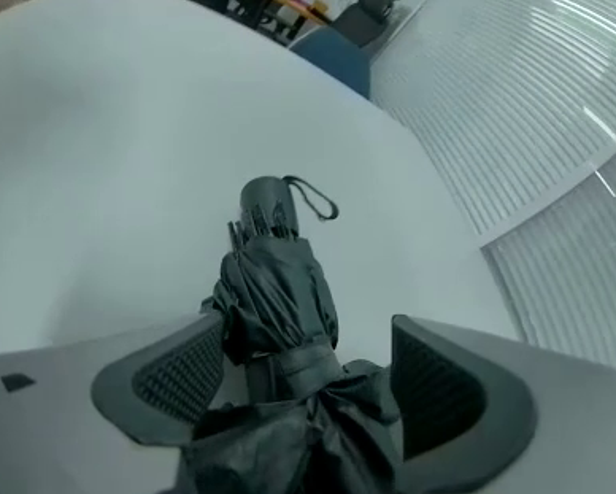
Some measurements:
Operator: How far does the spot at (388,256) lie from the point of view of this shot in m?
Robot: 0.319 m
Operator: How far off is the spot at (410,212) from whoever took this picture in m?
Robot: 0.422 m
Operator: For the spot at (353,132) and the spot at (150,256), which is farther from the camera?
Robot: the spot at (353,132)
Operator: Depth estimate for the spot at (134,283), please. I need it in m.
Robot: 0.145 m
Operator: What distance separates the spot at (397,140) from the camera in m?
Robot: 0.587 m
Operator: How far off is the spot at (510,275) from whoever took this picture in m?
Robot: 0.456 m
